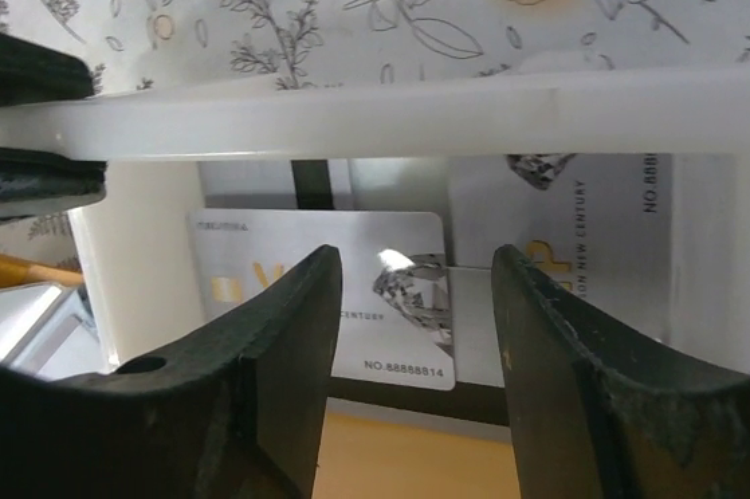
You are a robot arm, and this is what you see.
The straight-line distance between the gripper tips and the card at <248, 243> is 0.06 meters.
